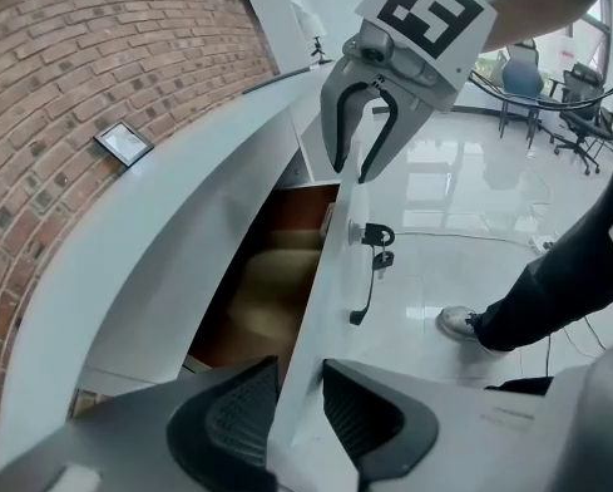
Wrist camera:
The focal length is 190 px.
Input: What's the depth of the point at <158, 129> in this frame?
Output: approximately 19.4 in
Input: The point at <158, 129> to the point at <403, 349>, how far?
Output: approximately 44.6 in
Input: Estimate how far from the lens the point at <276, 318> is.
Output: approximately 10.5 in
